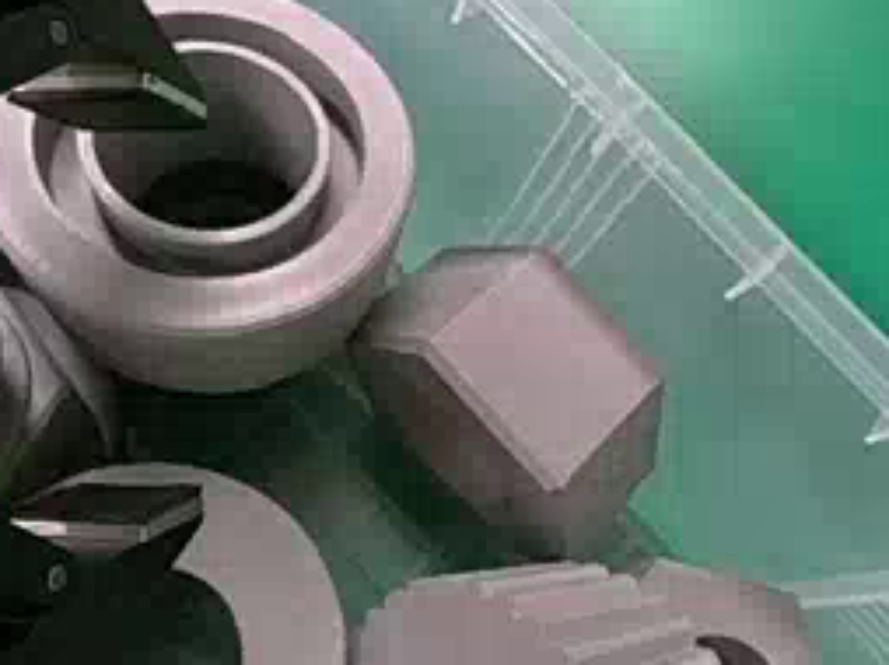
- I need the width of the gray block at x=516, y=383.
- I'd put it at 92mm.
